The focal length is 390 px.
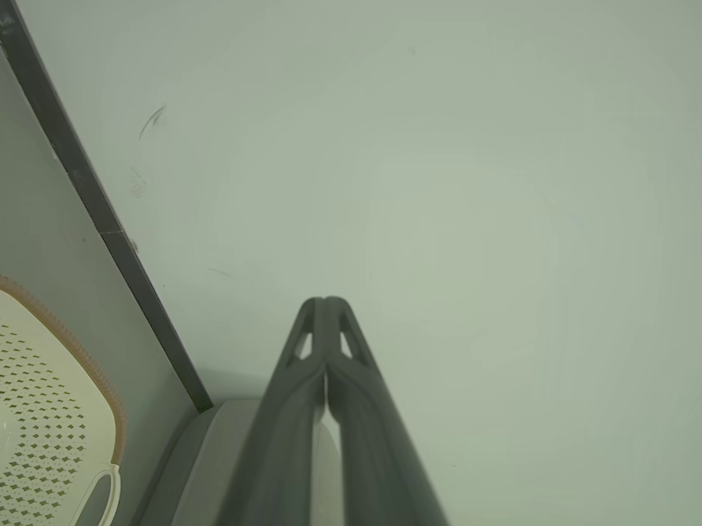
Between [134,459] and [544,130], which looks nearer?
[544,130]

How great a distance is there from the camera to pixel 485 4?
39.1 cm

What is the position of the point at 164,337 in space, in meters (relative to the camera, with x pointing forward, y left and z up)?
(0.749, 0.371, -0.150)

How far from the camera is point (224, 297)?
0.686 metres

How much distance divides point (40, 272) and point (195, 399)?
1.534 ft

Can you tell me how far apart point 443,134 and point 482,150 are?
0.052 meters

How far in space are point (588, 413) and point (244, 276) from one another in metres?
0.693

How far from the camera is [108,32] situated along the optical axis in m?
0.434

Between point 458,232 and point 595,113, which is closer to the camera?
point 595,113

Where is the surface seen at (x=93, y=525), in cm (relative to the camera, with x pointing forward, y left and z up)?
(37.4, 26.5, -27.2)

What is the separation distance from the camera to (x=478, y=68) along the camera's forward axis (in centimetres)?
42.6

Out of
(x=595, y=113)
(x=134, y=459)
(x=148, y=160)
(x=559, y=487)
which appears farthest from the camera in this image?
(x=559, y=487)

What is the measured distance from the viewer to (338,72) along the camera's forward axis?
0.449 meters

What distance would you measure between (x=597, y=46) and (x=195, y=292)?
2.195 ft

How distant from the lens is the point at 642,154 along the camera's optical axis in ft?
1.503

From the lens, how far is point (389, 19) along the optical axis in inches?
16.24

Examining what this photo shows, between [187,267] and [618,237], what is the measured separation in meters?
0.652

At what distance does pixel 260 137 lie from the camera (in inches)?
19.79

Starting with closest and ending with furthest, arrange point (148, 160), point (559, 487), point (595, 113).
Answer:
point (595, 113)
point (148, 160)
point (559, 487)

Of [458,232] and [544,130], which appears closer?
[544,130]

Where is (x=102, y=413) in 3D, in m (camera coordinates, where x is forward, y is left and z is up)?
(0.430, 0.288, -0.177)

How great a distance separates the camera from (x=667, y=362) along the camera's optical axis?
2.113ft

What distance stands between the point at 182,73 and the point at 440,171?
1.138ft
